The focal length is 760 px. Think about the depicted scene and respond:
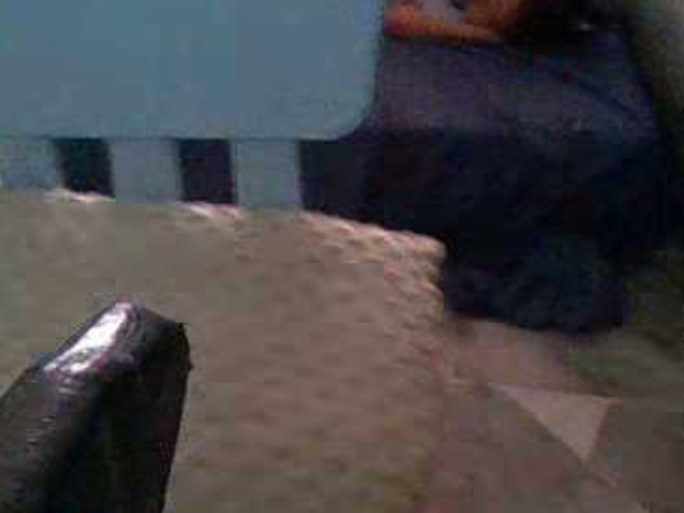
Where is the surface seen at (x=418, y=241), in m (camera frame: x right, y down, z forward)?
(0.056, -0.010, 0.546)

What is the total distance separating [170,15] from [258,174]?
0.121 m

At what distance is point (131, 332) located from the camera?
0.294ft

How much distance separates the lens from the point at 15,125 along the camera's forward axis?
55.0 cm

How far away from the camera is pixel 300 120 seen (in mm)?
530

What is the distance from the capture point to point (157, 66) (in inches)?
20.58

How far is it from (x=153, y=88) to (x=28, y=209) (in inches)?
4.77

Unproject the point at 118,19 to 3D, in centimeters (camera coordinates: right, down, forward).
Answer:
(-14.6, -15.5, 51.1)

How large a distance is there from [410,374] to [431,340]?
0.032m

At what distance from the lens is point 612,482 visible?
83.3cm

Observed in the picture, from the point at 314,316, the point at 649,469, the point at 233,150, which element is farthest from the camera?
the point at 649,469

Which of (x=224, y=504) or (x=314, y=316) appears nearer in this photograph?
(x=224, y=504)

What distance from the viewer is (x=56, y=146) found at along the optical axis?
0.564 meters

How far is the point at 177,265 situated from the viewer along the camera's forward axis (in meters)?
0.489

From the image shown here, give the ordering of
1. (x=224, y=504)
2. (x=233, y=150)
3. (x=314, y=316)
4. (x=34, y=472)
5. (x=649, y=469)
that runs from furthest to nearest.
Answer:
(x=649, y=469) → (x=233, y=150) → (x=314, y=316) → (x=224, y=504) → (x=34, y=472)

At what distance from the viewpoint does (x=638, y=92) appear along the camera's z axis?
1037 mm

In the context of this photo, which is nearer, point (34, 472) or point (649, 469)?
point (34, 472)

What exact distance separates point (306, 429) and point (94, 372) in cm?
32.8

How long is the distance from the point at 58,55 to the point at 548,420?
2.183 feet

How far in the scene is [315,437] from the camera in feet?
1.290

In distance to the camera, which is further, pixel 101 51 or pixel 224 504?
pixel 101 51

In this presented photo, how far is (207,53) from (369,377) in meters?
0.247

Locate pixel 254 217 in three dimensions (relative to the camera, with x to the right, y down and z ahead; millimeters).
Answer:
(-60, -26, 529)
